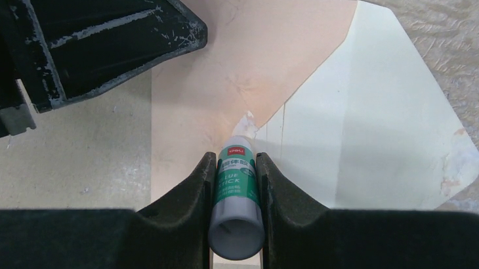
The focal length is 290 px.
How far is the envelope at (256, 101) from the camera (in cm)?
16.6
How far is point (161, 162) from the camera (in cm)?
17.5
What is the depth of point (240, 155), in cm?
13.6
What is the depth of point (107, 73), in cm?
11.8
